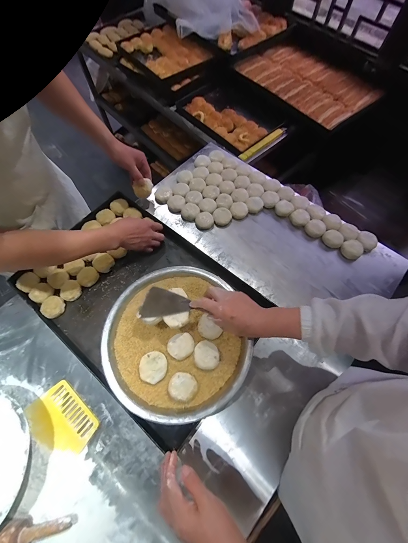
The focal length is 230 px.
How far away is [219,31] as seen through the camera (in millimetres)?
1066

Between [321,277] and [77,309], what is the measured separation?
0.706 metres

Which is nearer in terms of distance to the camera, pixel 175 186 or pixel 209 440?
pixel 209 440

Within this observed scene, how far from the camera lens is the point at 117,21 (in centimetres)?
137.6

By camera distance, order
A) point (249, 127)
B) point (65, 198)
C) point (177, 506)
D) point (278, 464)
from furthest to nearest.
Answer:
point (249, 127)
point (65, 198)
point (278, 464)
point (177, 506)

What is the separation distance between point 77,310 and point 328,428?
0.623 meters

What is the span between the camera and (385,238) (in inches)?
48.92

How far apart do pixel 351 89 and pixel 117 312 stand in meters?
1.297

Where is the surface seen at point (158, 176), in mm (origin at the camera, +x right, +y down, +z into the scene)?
(-357, -756, 1815)

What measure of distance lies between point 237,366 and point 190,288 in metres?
0.210

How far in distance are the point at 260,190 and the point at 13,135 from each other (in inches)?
26.15

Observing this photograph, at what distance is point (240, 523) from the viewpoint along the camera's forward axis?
0.606m

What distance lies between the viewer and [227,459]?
1.643 ft

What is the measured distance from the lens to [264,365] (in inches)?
22.85

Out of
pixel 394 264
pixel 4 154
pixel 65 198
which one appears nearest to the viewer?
pixel 4 154

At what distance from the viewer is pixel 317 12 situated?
104.1 cm

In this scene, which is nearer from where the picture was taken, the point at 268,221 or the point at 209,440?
the point at 209,440

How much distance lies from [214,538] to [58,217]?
2.763ft

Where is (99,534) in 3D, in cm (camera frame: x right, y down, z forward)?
(-20.8, 52.4, 46.0)

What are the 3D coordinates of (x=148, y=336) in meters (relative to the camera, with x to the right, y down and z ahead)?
(-0.130, 0.153, 0.545)

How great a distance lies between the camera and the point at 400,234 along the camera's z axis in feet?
3.934

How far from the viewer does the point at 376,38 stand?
936 millimetres
